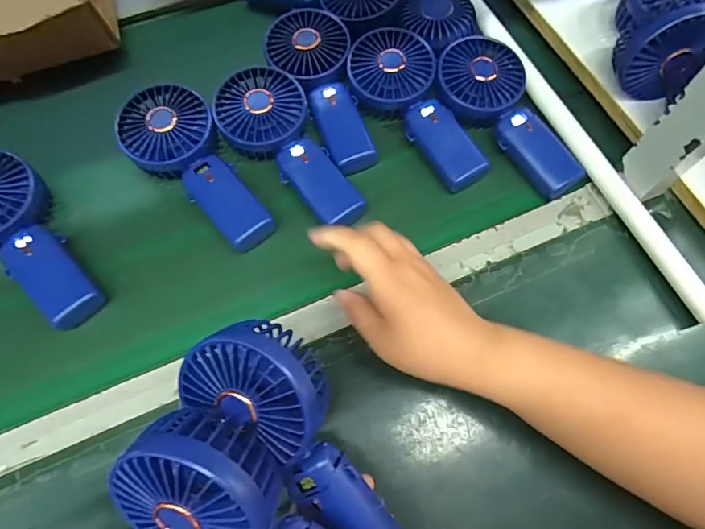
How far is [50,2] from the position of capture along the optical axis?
659 mm

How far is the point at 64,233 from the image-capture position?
422 millimetres

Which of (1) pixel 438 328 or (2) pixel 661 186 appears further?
(2) pixel 661 186

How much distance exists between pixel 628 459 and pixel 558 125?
311 mm

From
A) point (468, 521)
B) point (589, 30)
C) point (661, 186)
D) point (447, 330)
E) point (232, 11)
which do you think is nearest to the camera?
point (447, 330)

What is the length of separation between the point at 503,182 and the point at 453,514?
0.992 ft

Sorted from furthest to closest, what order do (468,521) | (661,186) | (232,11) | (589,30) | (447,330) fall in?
1. (232,11)
2. (589,30)
3. (661,186)
4. (468,521)
5. (447,330)

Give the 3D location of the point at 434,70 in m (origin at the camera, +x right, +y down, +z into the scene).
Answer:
(0.081, -0.192, 0.451)

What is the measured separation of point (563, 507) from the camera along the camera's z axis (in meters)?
0.337

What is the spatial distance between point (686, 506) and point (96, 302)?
1.490 ft

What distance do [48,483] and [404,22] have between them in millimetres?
515

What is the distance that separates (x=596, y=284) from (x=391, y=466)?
0.770 ft

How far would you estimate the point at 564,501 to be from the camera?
33.8 centimetres

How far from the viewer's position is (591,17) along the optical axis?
0.485 metres

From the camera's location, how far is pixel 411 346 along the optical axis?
296mm

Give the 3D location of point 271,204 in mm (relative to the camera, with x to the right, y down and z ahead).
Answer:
(-81, -60, 459)

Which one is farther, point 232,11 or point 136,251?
point 232,11

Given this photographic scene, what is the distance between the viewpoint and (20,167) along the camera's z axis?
41.2 cm

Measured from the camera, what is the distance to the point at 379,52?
0.454 metres

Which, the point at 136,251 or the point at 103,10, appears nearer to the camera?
the point at 136,251

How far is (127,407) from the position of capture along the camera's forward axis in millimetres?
370

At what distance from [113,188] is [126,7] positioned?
219mm

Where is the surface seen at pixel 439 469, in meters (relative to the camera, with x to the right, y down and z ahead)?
(0.066, 0.156, 0.345)
